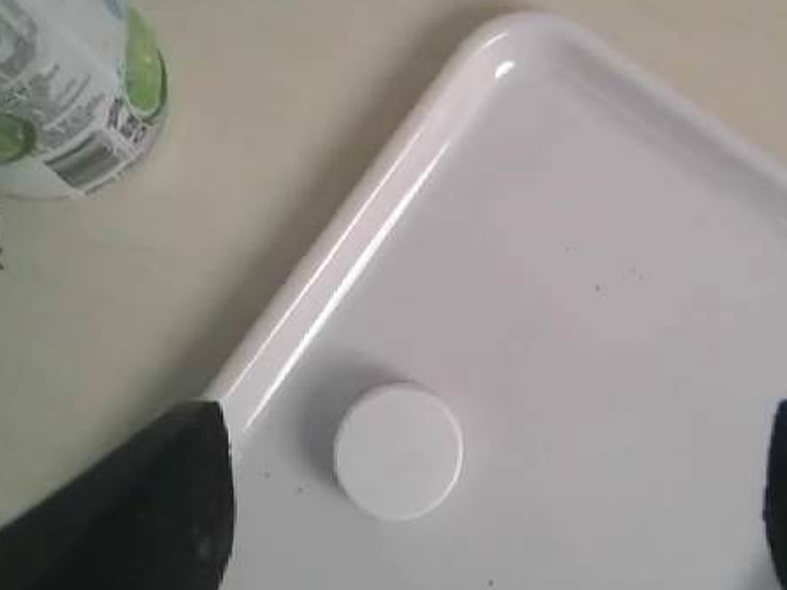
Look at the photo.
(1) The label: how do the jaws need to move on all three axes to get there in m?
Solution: 0.104 left; 0.037 up; 0.104 forward
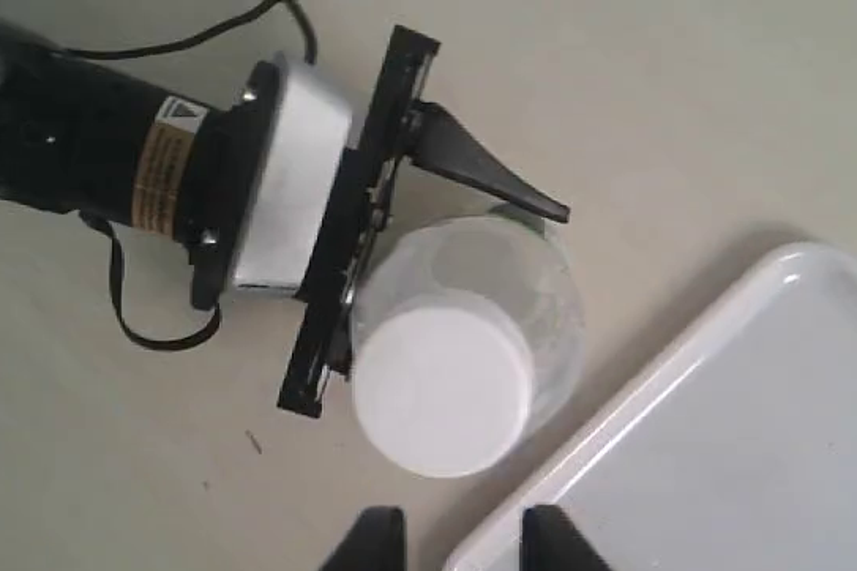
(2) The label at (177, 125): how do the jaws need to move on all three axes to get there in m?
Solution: 0.105 left; 0.049 up; 0.208 forward
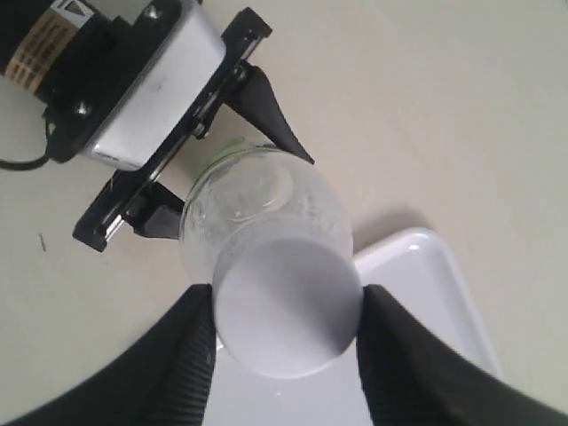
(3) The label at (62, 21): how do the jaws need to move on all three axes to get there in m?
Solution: 0.106 left; 0.078 up; 0.129 forward
